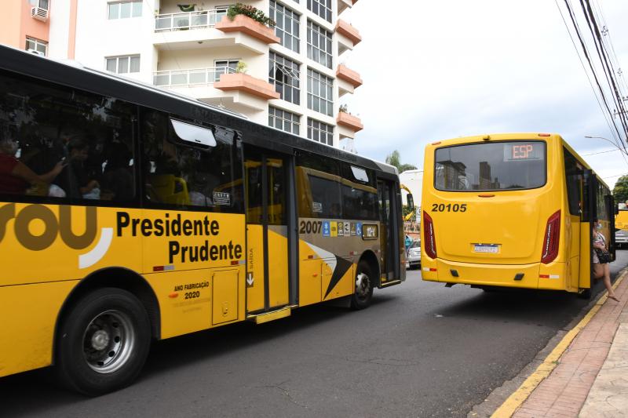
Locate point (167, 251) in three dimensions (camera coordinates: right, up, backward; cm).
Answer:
(-157, -45, -520)

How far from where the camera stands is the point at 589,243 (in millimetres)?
9516

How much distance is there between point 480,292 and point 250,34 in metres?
21.0

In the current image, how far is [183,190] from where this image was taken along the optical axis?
17.9 ft

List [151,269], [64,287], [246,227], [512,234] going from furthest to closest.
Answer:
[512,234] > [246,227] > [151,269] > [64,287]

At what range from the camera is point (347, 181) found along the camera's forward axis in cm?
912

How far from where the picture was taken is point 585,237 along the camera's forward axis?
9508 mm

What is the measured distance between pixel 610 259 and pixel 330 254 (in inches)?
254

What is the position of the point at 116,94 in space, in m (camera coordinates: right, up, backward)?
(-1.98, 1.15, -4.86)

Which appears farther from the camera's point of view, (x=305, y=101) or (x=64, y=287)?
(x=305, y=101)

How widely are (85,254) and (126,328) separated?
911 millimetres

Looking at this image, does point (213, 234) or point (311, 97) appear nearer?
point (213, 234)

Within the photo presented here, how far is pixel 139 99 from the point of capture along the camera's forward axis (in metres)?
5.08

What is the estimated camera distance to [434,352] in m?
6.30

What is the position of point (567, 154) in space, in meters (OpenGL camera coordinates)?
(4.56, 0.98, -8.73)

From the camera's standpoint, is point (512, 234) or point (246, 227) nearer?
point (246, 227)

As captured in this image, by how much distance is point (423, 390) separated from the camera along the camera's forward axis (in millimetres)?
4797

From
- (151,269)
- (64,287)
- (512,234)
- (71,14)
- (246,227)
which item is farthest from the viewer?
(71,14)

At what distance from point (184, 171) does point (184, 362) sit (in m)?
2.31

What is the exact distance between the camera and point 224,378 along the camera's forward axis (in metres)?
5.21

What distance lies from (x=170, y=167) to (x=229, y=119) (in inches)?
49.9

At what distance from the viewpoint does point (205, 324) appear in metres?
5.63

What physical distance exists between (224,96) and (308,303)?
2164cm
